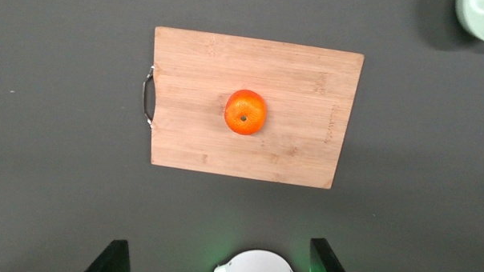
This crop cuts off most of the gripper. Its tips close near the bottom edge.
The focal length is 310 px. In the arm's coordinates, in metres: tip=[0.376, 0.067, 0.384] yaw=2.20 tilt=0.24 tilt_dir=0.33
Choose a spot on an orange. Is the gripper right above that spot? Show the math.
Orange: pixel (245, 112)
Spot straight below the gripper: (248, 117)
Error right in the picture ≈ -0.003 m
Error up in the picture ≈ 0.007 m
Picture right, in the arm's axes = (cos(yaw), sin(yaw)) = (cos(2.20), sin(2.20)) = (-0.589, 0.808)
Picture up, in the arm's axes = (-sin(yaw), cos(yaw)) = (-0.808, -0.589)
Move = error right * picture right + error up * picture up = -0.003 * (-0.589, 0.808) + 0.007 * (-0.808, -0.589) = (-0.004, -0.007) m
Goal = tip + move = (0.376, 0.067) + (-0.004, -0.007) = (0.372, 0.060) m
Length of the move = sqrt((-0.004)^2 + (-0.007)^2) = 0.008 m
Lined up (within 0.02 m)? 0.008 < 0.02, so yes
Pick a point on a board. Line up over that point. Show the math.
Board: pixel (302, 83)
Spot straight below the gripper: (248, 117)
Error right in the picture ≈ 0.086 m
Error up in the picture ≈ 0.041 m
Picture right, in the arm's axes = (cos(yaw), sin(yaw)) = (cos(2.20), sin(2.20)) = (-0.589, 0.808)
Picture up, in the arm's axes = (-sin(yaw), cos(yaw)) = (-0.808, -0.589)
Move = error right * picture right + error up * picture up = 0.086 * (-0.589, 0.808) + 0.041 * (-0.808, -0.589) = (-0.084, 0.045) m
Goal = tip + move = (0.376, 0.067) + (-0.084, 0.045) = (0.292, 0.112) m
Length of the move = sqrt((-0.084)^2 + 0.045^2) = 0.095 m
Lined up before the move (within 0.02 m)? 0.095 >= 0.02, so no
